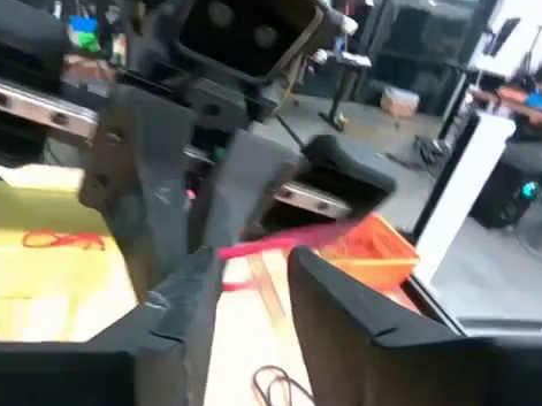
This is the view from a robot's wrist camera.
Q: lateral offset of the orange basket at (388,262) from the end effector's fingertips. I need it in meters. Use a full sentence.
Measured sideways from the fingers, the position of the orange basket at (388,262) is 0.189 m right.
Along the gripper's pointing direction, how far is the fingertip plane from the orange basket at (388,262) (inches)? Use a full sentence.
For the fingertips to be even with the orange basket at (388,262), the arm must advance 11.9 in.
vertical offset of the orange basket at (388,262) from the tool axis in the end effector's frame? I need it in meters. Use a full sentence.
The gripper's vertical error to the orange basket at (388,262), expressed in its own frame, is 0.175 m down.
